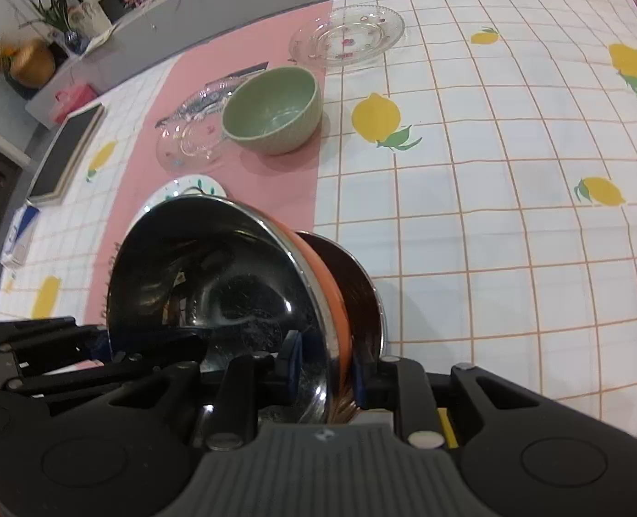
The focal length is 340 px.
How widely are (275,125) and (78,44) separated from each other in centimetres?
199.2

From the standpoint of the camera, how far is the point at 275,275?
15.5 cm

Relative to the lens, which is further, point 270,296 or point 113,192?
point 113,192

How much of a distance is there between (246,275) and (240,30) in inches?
21.06

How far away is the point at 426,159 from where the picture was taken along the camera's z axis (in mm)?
281

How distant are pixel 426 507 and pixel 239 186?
331 mm

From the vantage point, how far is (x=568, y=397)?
0.177 metres

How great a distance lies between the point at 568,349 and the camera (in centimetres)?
18.9

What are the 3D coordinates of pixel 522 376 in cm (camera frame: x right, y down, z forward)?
(13.9, 8.1, 19.5)

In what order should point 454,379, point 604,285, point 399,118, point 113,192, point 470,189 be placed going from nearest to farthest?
point 454,379 < point 604,285 < point 470,189 < point 399,118 < point 113,192

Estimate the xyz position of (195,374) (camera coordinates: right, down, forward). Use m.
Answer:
(-0.034, 0.031, 0.086)

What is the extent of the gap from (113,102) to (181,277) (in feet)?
2.053

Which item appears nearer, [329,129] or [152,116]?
[329,129]

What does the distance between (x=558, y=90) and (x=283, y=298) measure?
1.129ft

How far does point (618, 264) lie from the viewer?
0.630 feet

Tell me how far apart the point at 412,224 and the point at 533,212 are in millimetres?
102

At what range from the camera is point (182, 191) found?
351mm

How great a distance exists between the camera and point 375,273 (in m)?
0.259

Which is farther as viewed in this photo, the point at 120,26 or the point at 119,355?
the point at 120,26

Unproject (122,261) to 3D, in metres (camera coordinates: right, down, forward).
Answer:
(-0.089, 0.001, 0.138)

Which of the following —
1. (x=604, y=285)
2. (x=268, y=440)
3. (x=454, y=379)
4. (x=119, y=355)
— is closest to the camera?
(x=268, y=440)

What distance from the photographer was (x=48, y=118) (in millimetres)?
1734

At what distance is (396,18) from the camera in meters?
0.351
